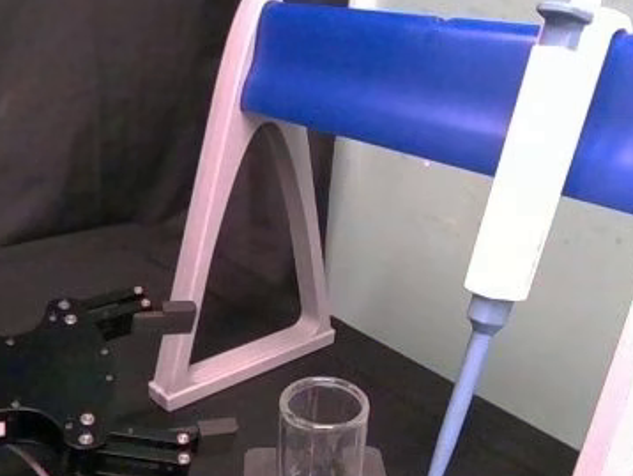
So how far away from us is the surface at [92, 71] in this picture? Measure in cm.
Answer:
72.0 centimetres
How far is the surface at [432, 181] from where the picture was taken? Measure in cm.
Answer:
90.3 centimetres
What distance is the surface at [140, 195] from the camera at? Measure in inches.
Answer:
31.8 inches
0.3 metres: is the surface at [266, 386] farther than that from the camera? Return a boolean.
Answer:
true
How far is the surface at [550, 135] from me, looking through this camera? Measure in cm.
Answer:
28.1 centimetres
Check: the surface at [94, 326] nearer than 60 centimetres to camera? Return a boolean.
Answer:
true
